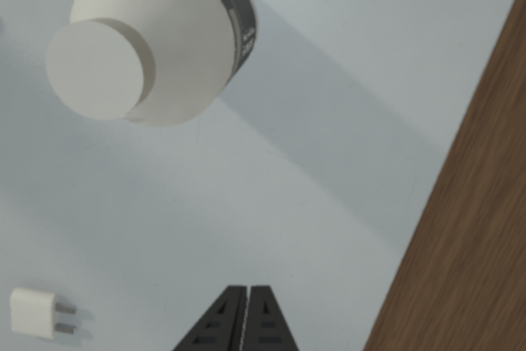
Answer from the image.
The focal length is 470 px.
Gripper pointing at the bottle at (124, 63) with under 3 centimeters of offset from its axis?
No.
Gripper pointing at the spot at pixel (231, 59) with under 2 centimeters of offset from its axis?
No.
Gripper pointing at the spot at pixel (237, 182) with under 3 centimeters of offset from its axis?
No.
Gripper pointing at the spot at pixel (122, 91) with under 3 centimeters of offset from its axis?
No.
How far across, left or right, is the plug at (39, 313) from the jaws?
Just about 0.200 meters to the left.
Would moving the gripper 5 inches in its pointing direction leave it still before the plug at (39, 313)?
Yes.
